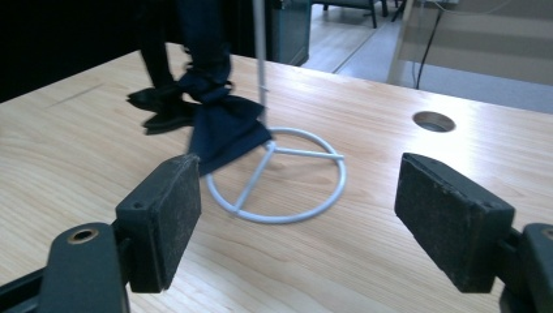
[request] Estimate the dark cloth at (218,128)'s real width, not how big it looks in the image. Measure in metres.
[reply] 0.058 metres
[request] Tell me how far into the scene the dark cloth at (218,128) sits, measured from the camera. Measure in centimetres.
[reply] It's 20.6 centimetres away.
